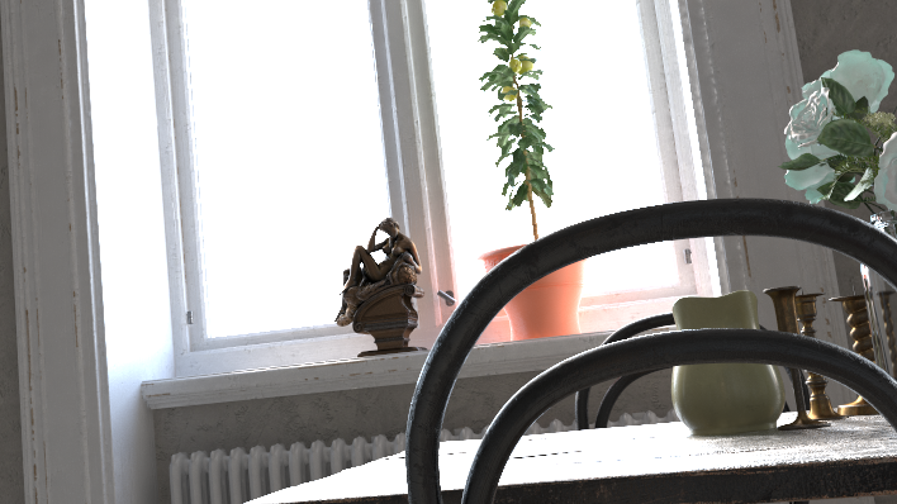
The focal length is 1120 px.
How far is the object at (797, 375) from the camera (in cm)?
134.7
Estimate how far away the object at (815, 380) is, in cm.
145.5
